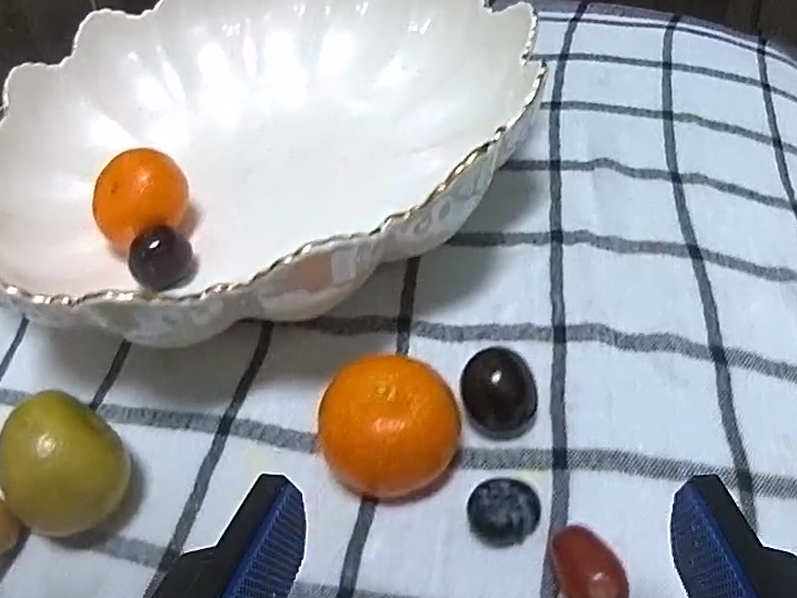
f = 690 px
Horizontal move in the image needed to bring the white scalloped bowl at (339, 117) to the blueberry at (499, 508): right.
In the image, the dark cherry at (499, 394) is, relative to the white scalloped bowl at (339, 117), on the right.
the depth move for the white scalloped bowl at (339, 117) to reach the dark cherry at (499, 394), relative to the camera, is closer
Relative to the blueberry at (499, 508), the white scalloped bowl at (339, 117) in camera depth is farther.
The answer for where the white scalloped bowl at (339, 117) is vertically in the image relative to the blueberry at (499, 508) is up.
Sliding the dark cherry at (499, 394) over to the white scalloped bowl at (339, 117) would move it in the image in this vertical direction: up.
